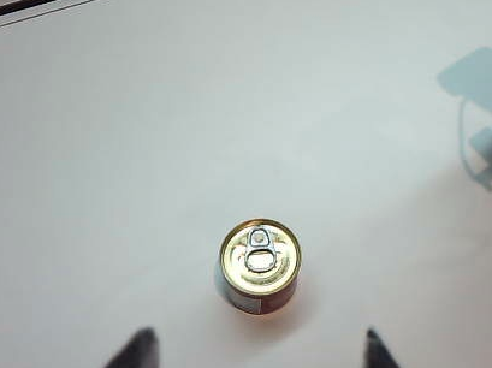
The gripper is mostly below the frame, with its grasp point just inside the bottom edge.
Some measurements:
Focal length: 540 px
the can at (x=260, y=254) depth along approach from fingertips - 21 cm
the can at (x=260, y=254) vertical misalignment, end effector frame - down 17 cm
